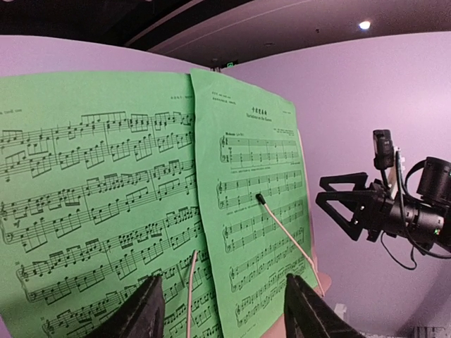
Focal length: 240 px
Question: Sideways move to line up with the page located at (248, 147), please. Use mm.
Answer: right: 26

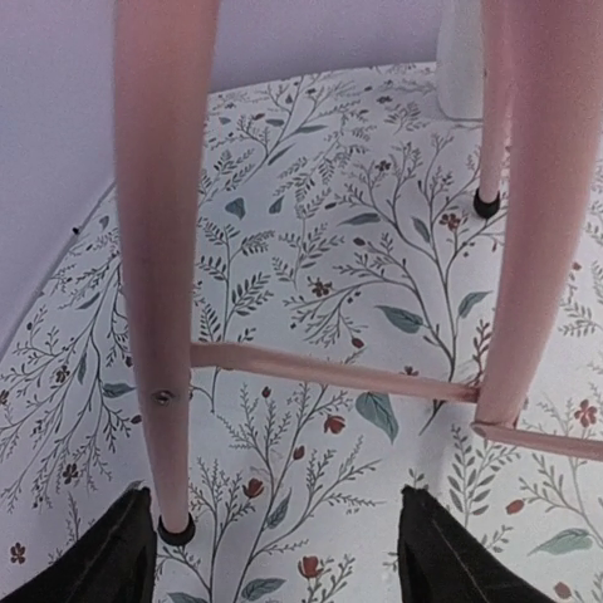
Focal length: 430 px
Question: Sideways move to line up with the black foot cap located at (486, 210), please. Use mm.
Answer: right: 149

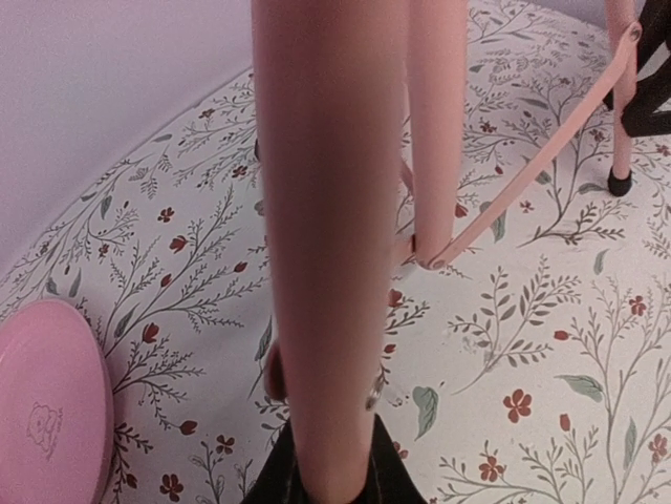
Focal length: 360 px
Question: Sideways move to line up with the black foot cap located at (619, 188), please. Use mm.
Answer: right: 201

